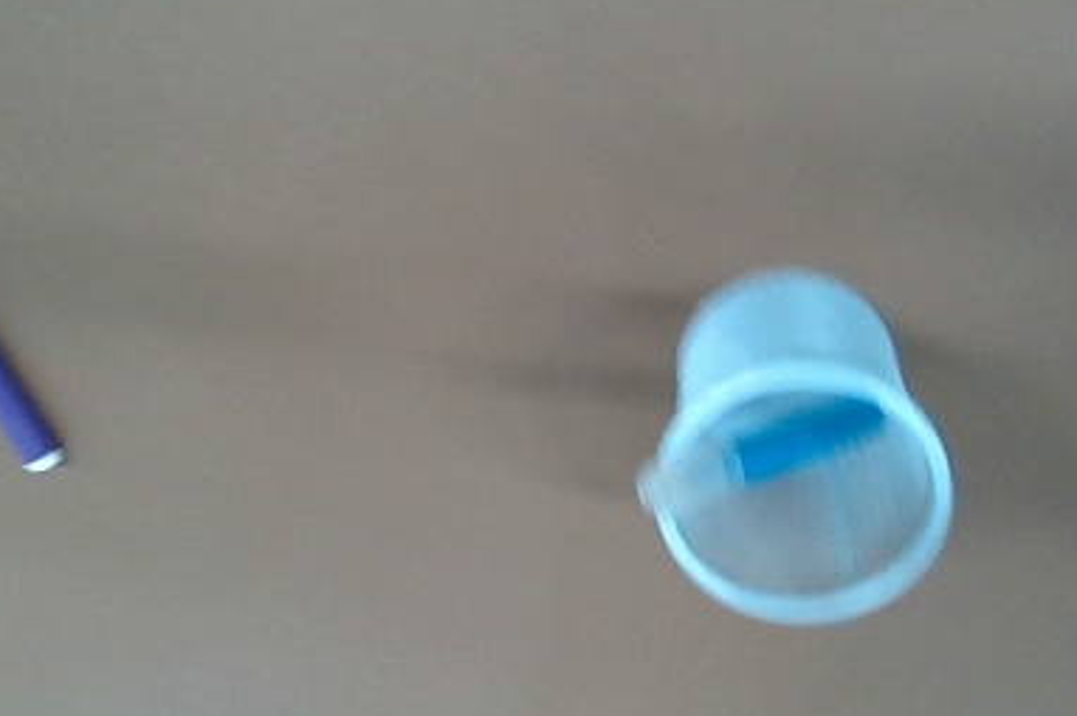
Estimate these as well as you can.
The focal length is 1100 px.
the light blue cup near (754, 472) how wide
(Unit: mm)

86

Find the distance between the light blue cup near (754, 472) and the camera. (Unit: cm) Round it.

36

